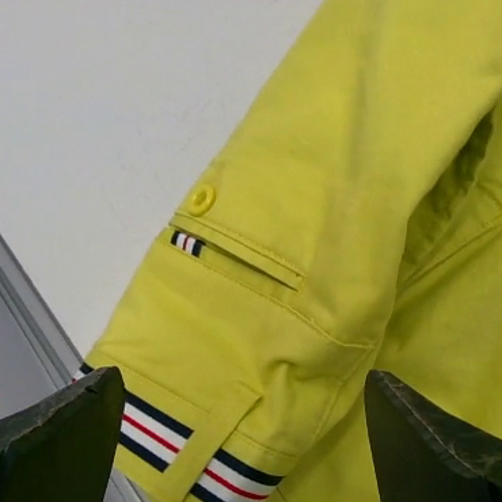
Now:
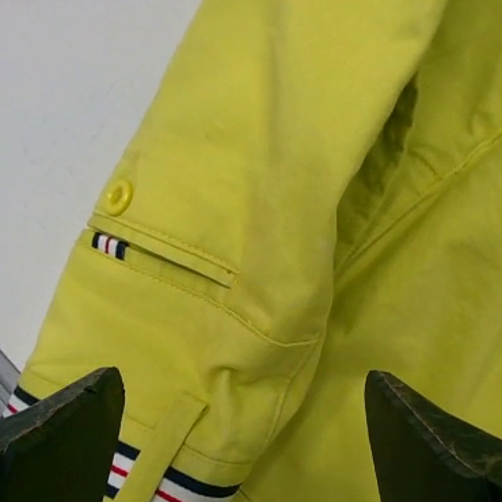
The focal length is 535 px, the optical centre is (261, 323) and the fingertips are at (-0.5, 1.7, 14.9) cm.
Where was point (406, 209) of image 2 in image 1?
[469, 238]
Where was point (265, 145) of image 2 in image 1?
[345, 162]
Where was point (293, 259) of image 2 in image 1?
[361, 265]
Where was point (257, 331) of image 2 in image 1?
[318, 329]
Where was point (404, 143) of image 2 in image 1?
[475, 173]
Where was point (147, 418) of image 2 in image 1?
[202, 402]
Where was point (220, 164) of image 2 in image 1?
[301, 177]
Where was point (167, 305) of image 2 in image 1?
[234, 302]
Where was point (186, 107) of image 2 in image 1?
[275, 125]
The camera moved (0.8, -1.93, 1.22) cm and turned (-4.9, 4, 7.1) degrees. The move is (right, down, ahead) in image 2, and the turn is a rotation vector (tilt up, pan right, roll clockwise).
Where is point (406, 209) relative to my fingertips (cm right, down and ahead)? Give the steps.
Match in image 1: (469, 238)
Lens distortion: small
With the camera's turn undone = (469, 238) rotated by (4.9, -4, -7.1) degrees = (416, 170)
Shift in y = 170 - 209 = -39 px
Pixels from centre = 170 - 323 = -153 px
Depth = (focal length · move down - pixels from centre · move ahead) / shift = (535 · (-1.93) - (-153) · 1.22) / (-39) = (-1032.55 - (-186.66)) / (-39) = -845.89 / (-39) = 21.7 cm
Right of the camera = (x - centre x) · depth / focal length = (406 - 261) · 21.7 / 535 = 5.9 cm
Down from the camera = (y - centre y) · depth / focal length = (209 - 323) · 21.7 / 535 = -4.6 cm
From the fingertips = (right, down, depth) - fingertips = (5.9, -4.6, 21.7) - (-0.5, 1.7, 14.9) = (6.4, -6.3, 6.8) cm
Between the fingers? no
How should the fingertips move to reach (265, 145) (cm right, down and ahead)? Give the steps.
Match in image 1: (345, 162)
Lens distortion: small
With the camera's turn undone = (345, 162) rotated by (4.9, -4, -7.1) degrees = (285, 105)
Shift in y = 105 - 145 = -40 px
Pixels from centre = 105 - 323 = -218 px
Depth = (focal length · move down - pixels from centre · move ahead) / shift = (535 · (-1.93) - (-218) · 1.22) / (-40) = (-1032.55 - (-265.96)) / (-40) = -766.59 / (-40) = 19.2 cm
Right of the camera = (x - centre x) · depth / focal length = (265 - 261) · 19.2 / 535 = 0.1 cm
Down from the camera = (y - centre y) · depth / focal length = (145 - 323) · 19.2 / 535 = -6.4 cm
From the fingertips = (right, down, depth) - fingertips = (0.1, -6.4, 19.2) - (-0.5, 1.7, 14.9) = (0.6, -8.1, 4.3) cm
Between the fingers? no
